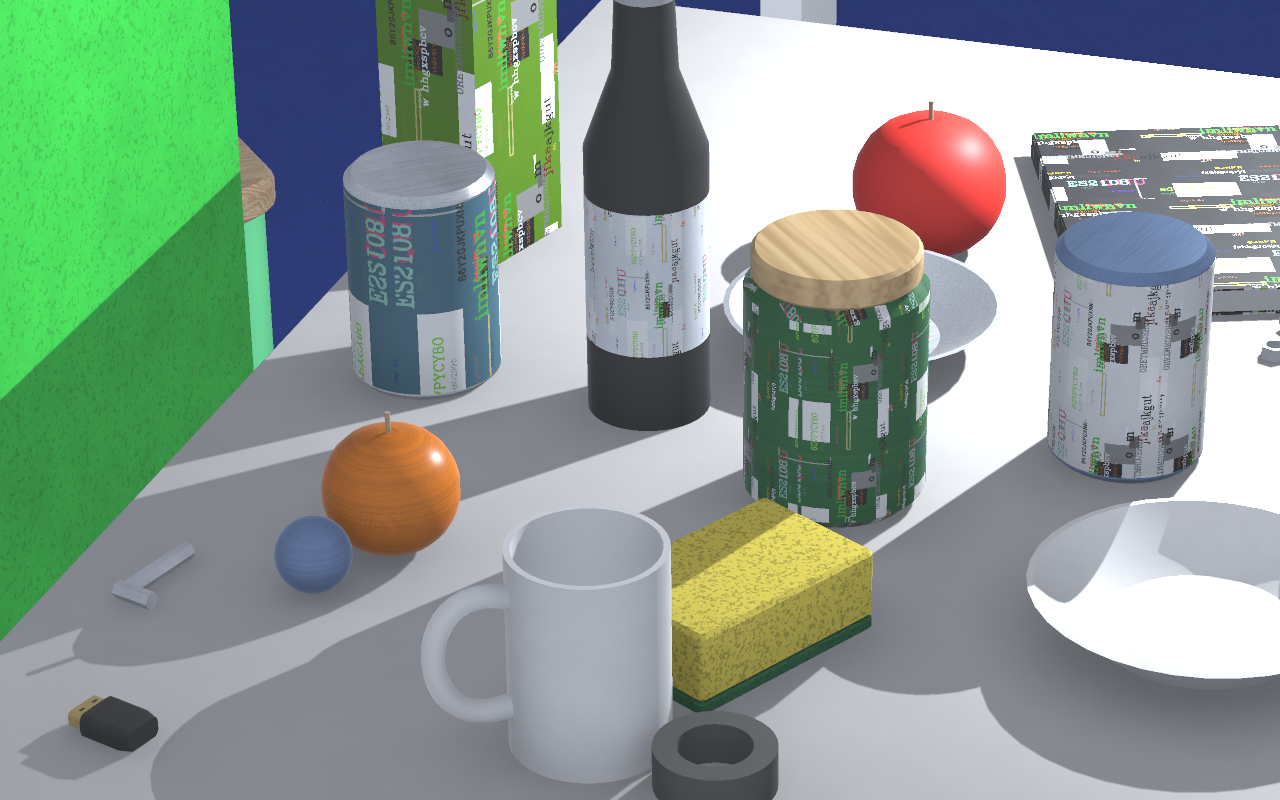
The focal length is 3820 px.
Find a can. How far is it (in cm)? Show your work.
Position in the image: (1130, 346)
Edge pixels: (1121, 482), (1137, 212)
Apparent size = sqrt((1137 - 1121)^2 + (482 - 212)^2) = 270 px
True size ≈ 12.7 cm
Depth = focal length * true size / apparent size = 3820 * 12.7 / 270 = 179.7 cm
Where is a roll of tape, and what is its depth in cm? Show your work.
Position in the image: (715, 746)
Edge pixels: (652, 755), (778, 755)
Apparent size = 778 - 652 = 126 px
True size ≈ 5.1 cm
Depth = focal length * true size / apparent size = 3820 * 5.1 / 126 = 154.6 cm
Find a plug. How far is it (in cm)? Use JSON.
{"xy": [114, 723], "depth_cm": 160.4}
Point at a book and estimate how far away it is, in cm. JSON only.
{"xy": [1182, 186], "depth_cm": 205.4}
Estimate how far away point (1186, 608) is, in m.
1.689
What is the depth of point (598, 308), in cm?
183.1
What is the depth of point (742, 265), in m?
2.009
